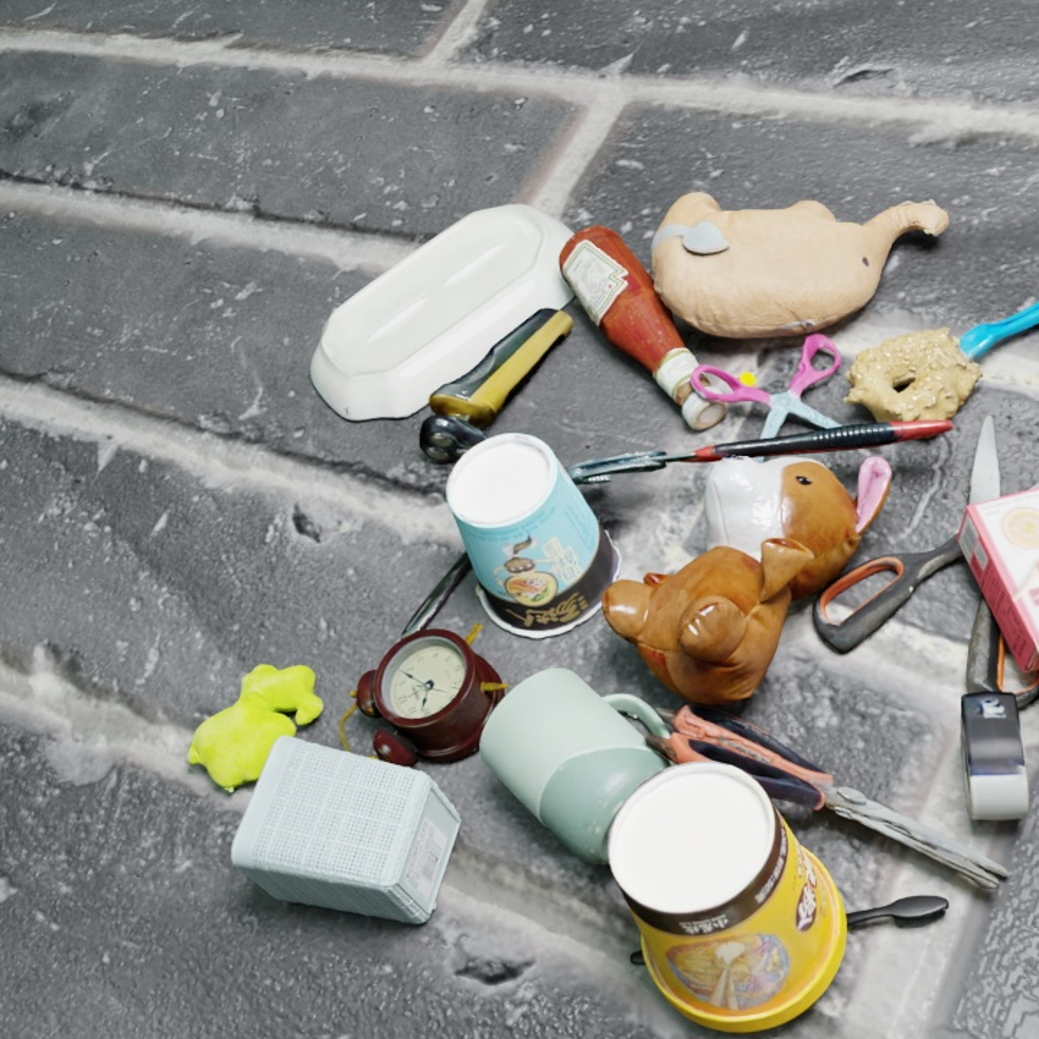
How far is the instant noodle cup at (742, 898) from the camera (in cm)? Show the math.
Edge pixels: (634, 790), (808, 1009)
True size parallel to the image plane: about 15.5 cm
Size in the image = sqrt((808 - 634)^2 + (1009 - 790)^2) = 280 px
Focal length: about 1320 px
Depth = focal length * true size / size in the image = 1320 * 15.5 / 280 = 73.1 cm
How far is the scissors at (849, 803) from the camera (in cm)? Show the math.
Edge pixels: (661, 732), (1010, 875)
True size parallel to the image plane: about 22.2 cm
Size in the image = sqrt((1010 - 661)^2 + (875 - 732)^2) = 377 px
Depth = focal length * true size / size in the image = 1320 * 22.2 / 377 = 77.7 cm
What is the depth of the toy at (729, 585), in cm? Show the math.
Edge pixels: (873, 456), (694, 704)
True size parallel to the image plane: about 20.0 cm
Size in the image = sqrt((873 - 694)^2 + (704 - 456)^2) = 306 px
Depth = focal length * true size / size in the image = 1320 * 20.0 / 306 = 86.3 cm
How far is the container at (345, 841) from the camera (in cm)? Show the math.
Edge pixels: (246, 808), (448, 862)
True size parallel to the image plane: about 13.5 cm
Size in the image = sqrt((448 - 246)^2 + (862 - 808)^2) = 209 px
Depth = focal length * true size / size in the image = 1320 * 13.5 / 209 = 85.3 cm
